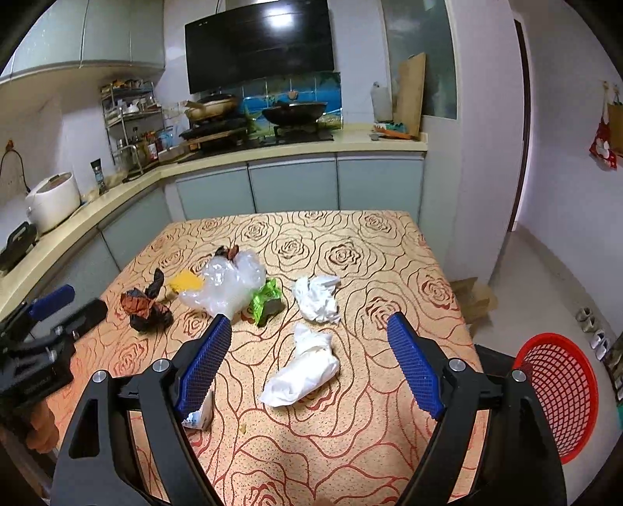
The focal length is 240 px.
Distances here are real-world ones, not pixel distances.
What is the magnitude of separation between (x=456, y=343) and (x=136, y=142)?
1.474 m

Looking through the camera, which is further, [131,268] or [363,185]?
[363,185]

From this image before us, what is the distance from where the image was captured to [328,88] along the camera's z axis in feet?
3.792

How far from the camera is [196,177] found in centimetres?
92.7

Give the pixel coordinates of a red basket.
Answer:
(561, 392)

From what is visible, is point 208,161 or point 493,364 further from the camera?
point 208,161

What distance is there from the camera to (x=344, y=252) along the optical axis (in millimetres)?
414

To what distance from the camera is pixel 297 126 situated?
1.061 m

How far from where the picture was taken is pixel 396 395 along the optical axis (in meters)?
0.198

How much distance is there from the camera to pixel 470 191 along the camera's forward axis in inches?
26.27

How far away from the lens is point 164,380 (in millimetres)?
62

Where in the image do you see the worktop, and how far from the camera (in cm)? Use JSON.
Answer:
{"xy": [350, 241], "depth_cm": 44.0}

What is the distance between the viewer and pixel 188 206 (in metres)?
1.003

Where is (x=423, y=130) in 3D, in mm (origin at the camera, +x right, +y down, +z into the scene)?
(475, -521, 819)

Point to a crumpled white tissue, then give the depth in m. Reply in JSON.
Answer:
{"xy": [303, 373], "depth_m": 0.197}

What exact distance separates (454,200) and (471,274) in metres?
0.379

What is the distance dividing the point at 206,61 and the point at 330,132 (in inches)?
34.00

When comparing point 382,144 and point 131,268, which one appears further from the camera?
point 382,144

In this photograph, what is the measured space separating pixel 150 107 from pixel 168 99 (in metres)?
0.181

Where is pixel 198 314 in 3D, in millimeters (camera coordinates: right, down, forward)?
(-163, 86, 317)
